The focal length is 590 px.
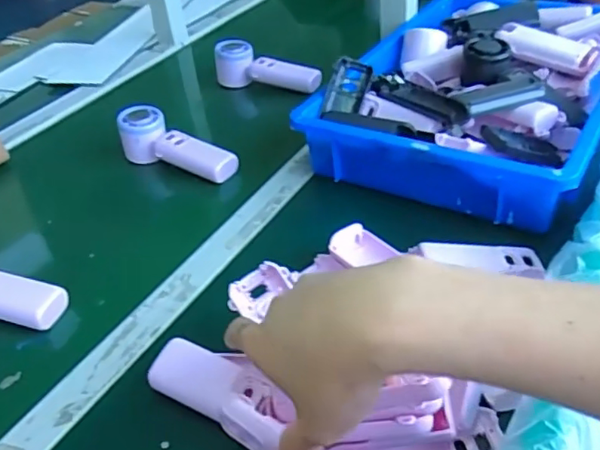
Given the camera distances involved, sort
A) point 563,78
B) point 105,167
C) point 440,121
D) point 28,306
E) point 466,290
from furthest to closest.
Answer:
1. point 105,167
2. point 563,78
3. point 440,121
4. point 28,306
5. point 466,290

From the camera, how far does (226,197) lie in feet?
2.273

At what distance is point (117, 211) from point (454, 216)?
1.762ft

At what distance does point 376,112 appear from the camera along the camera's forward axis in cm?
64.5

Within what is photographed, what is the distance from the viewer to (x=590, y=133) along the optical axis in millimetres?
542

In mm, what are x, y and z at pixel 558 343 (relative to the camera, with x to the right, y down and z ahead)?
(94, 43, 215)

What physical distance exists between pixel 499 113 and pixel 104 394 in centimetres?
46.2

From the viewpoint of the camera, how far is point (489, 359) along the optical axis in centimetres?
22.3

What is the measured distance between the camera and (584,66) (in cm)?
67.1

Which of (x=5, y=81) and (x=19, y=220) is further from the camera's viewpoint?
(x=5, y=81)

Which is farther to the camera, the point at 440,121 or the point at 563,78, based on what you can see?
the point at 563,78

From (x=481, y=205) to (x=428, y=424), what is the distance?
10.71 inches

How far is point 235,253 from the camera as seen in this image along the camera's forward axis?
0.582 m

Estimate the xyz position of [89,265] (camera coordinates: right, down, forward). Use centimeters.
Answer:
(-32.1, 6.2, 88.7)

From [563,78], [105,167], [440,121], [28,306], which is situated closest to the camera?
[28,306]

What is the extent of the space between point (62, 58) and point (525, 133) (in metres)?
0.803

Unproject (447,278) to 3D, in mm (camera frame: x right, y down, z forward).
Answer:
(61, 22, 243)

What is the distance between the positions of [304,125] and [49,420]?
36.6 cm

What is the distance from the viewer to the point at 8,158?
0.773 meters

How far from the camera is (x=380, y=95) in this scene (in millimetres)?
652

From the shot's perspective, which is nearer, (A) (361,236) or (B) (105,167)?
(A) (361,236)

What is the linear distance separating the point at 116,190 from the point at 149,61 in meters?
0.265

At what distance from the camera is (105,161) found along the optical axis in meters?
0.903
